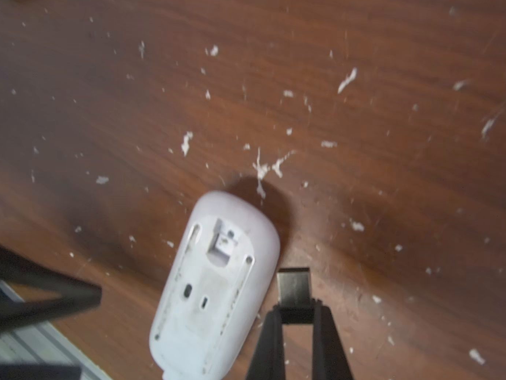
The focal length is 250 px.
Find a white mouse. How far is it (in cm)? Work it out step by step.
Location: (223, 268)
Edge pixels: (168, 277), (257, 313)
Span in pixels = √((257 − 168)² + (313 − 277)²) = 96 px
True span ≈ 5.3 cm
Depth = focal length × true span / span in pixels = 250 × 5.3 / 96 = 13.8 cm
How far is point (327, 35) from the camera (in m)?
0.129
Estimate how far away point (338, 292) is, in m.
0.137
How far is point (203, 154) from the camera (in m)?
0.159
